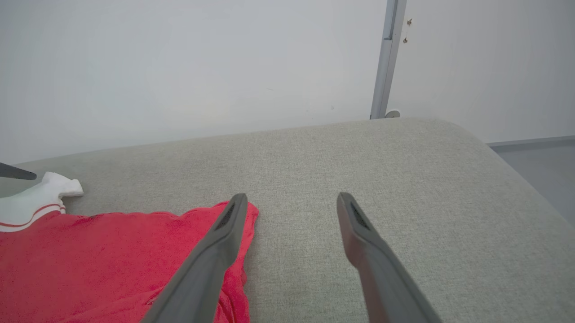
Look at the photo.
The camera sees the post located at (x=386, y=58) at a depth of 560mm.
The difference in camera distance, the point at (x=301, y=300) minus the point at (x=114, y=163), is -199mm.
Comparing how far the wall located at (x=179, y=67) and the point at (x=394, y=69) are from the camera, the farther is the point at (x=394, y=69).
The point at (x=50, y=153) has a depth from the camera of 601mm.
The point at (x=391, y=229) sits 241mm from the camera.
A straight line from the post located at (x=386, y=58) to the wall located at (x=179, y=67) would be 505mm long.
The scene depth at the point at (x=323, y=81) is 556mm.
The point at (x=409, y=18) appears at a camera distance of 509mm.
